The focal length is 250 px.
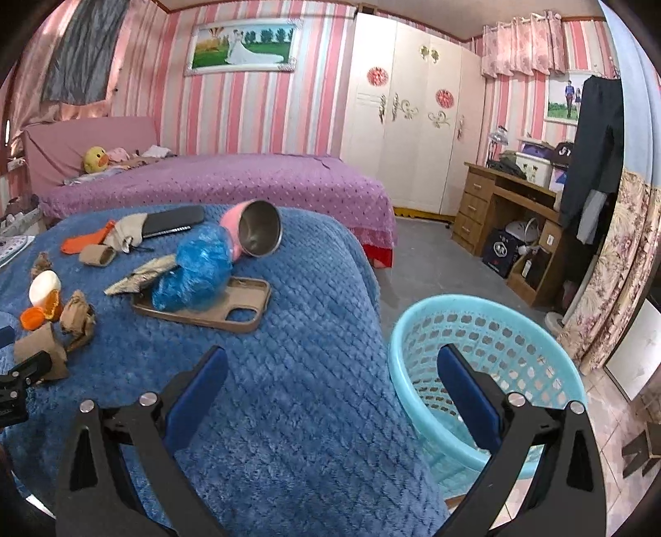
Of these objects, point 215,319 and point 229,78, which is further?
point 229,78

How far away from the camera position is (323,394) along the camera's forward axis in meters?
0.17

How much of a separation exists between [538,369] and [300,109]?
303.7 centimetres

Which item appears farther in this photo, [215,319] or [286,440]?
[215,319]

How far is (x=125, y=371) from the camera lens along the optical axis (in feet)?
0.48

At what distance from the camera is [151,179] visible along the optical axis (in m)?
1.00

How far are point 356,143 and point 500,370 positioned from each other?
2323mm

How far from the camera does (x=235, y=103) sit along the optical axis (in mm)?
2300

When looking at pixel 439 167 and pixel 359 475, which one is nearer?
pixel 359 475

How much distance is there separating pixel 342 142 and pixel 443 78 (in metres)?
1.38

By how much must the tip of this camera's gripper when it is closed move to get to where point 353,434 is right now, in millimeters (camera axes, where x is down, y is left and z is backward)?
(70, -14, -12)

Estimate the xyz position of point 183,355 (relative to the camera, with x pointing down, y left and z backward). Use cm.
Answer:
(6.9, 12.2, -17.8)

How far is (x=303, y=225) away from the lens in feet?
1.40

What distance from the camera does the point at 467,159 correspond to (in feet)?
7.74

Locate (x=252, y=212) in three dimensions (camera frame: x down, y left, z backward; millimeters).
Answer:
(-80, 108, -333)

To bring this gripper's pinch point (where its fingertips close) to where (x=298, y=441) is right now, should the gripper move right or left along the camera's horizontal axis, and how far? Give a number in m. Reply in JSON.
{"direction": "left", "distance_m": 0.022}

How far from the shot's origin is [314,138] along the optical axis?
104.67 inches

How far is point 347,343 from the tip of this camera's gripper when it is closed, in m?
0.10

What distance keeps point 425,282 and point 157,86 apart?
357.1 cm

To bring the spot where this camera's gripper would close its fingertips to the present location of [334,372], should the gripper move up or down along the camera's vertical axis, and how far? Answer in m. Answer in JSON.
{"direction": "down", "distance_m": 0.041}

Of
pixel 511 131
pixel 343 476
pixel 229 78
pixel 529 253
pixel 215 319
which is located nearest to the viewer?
pixel 343 476

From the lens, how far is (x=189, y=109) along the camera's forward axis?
86.92 inches

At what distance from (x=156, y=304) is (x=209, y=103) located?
3.09 meters

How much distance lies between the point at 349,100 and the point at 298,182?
1.57m

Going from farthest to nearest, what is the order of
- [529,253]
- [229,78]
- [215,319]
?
[229,78]
[529,253]
[215,319]

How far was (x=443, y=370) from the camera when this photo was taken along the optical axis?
0.327ft

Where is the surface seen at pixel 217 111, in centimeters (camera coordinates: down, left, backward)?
(-184.7, 131.0, -230.3)
